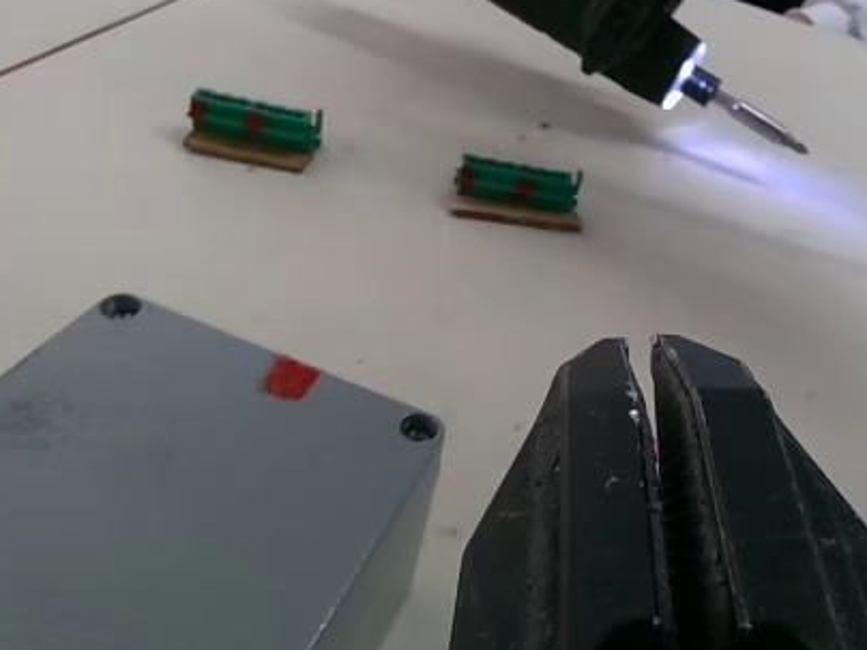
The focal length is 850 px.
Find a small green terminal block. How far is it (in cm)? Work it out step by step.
Position in the image: (481, 179)
Opposite edges: (456, 174), (578, 194)
Span in pixels = sqrt((578 - 456)^2 + (194 - 174)^2) = 124 px
Real span ≈ 4.9 cm
Distance = focal length * real span / span in pixels = 850 * 4.9 / 124 = 33.6 cm
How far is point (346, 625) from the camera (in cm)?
14.3
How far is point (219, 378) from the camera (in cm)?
16.4
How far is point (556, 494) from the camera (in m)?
0.070
